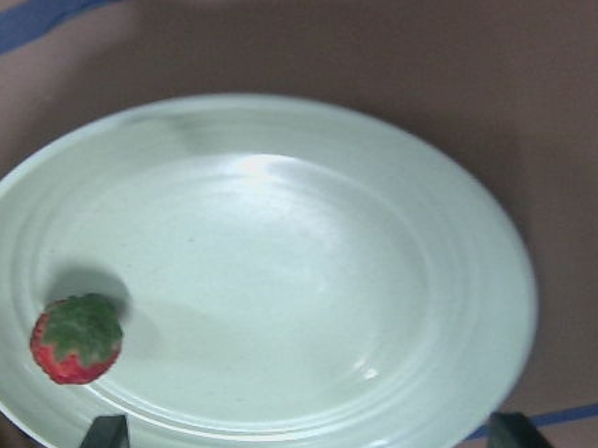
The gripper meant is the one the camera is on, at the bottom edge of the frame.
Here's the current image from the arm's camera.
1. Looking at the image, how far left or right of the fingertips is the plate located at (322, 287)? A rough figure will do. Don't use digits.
right by one centimetre
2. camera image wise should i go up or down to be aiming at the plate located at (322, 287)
up
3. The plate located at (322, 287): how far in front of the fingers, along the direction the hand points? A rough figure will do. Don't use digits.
seven centimetres
